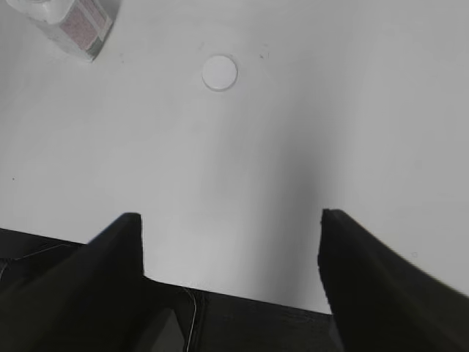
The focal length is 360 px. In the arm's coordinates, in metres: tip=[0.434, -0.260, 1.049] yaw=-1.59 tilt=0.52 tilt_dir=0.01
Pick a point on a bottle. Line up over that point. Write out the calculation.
Bottle: at (73, 26)
Going straight down, the gripper lands at: (233, 210)
Error right in the picture ≈ -0.145 m
Error up in the picture ≈ 0.173 m
Picture right, in the arm's axes = (cos(yaw), sin(yaw)) = (cos(-1.59), sin(-1.59)) = (-0.019, -1.000)
Picture up, in the arm's axes = (-sin(yaw), cos(yaw)) = (1.000, -0.019)
Move = error right × picture right + error up × picture up = -0.145 × (-0.019, -1.000) + 0.173 × (1.000, -0.019) = (0.176, 0.142) m
Goal = tip + move = (0.434, -0.260) + (0.176, 0.142) = (0.610, -0.118) m
Length of the move = √(0.176² + 0.142²) = 0.226 m
Lined up before the move (within 0.02 m)? 0.226 ≥ 0.02, so no
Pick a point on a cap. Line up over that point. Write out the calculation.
Cap: at (219, 73)
Going straight down, the gripper lands at: (233, 210)
Error right in the picture ≈ -0.014 m
Error up in the picture ≈ 0.152 m
Picture right, in the arm's axes = (cos(yaw), sin(yaw)) = (cos(-1.59), sin(-1.59)) = (-0.019, -1.000)
Picture up, in the arm's axes = (-sin(yaw), cos(yaw)) = (1.000, -0.019)
Move = error right × picture right + error up × picture up = -0.014 × (-0.019, -1.000) + 0.152 × (1.000, -0.019) = (0.152, 0.011) m
Goal = tip + move = (0.434, -0.260) + (0.152, 0.011) = (0.586, -0.249) m
Length of the move = √(0.152² + 0.011²) = 0.152 m
Lined up before the move (within 0.02 m)? 0.152 ≥ 0.02, so no
